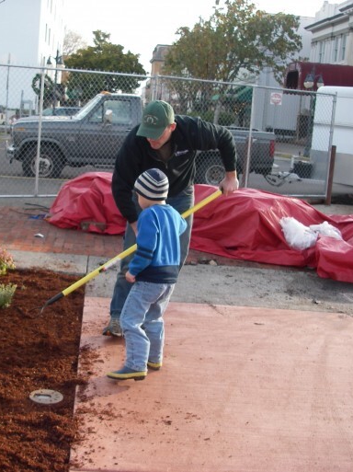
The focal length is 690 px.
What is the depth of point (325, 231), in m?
8.430
